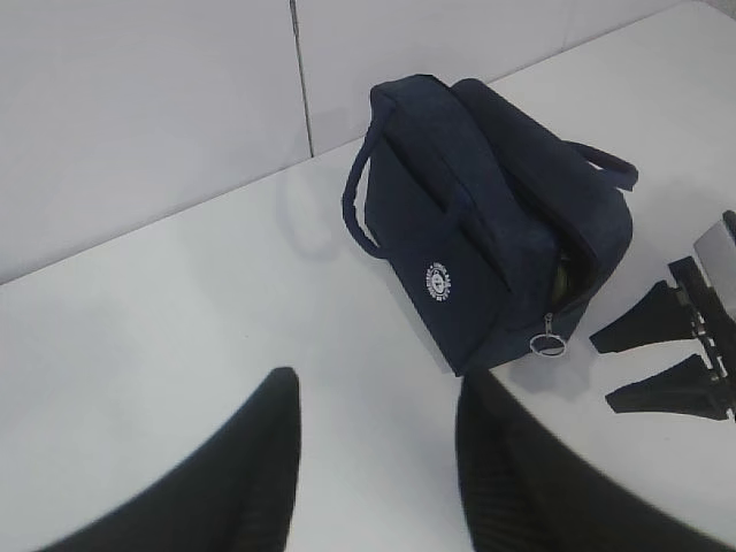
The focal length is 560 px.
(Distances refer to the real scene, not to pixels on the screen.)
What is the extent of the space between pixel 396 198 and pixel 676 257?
30.8 cm

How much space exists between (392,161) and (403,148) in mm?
25

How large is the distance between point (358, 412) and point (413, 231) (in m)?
0.165

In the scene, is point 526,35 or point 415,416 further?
point 526,35

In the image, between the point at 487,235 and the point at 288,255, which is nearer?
the point at 487,235

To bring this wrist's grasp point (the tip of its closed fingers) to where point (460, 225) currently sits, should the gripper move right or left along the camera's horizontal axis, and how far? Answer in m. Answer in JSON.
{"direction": "right", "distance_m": 0.065}

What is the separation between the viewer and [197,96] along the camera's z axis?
51.7cm

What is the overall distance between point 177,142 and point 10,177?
5.57 inches

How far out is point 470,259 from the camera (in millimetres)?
418

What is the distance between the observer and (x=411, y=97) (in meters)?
0.435

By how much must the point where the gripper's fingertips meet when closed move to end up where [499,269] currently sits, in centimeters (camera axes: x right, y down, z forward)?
(9.0, -2.7, 27.9)

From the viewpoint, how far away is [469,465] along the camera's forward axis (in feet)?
0.347

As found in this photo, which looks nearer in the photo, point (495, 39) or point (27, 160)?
point (27, 160)

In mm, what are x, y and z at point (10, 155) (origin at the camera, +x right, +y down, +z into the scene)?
(-293, -83, 468)

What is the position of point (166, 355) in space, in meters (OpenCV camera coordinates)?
(-0.188, 0.092, 0.529)

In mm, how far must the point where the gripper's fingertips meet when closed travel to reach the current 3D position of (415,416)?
388

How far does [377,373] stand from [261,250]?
0.184 m

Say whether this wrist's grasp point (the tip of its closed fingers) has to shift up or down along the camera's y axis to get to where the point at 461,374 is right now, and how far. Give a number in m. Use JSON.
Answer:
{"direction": "down", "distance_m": 0.069}

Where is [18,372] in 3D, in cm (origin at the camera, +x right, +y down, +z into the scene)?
(-31.9, 10.5, 52.2)

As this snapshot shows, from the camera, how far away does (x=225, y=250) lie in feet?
1.956

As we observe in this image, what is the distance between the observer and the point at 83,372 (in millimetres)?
521

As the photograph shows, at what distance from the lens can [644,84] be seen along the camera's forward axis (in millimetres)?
734

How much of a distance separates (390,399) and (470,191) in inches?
8.18

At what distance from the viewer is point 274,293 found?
1.853 ft

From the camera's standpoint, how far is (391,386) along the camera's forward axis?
1.666 feet
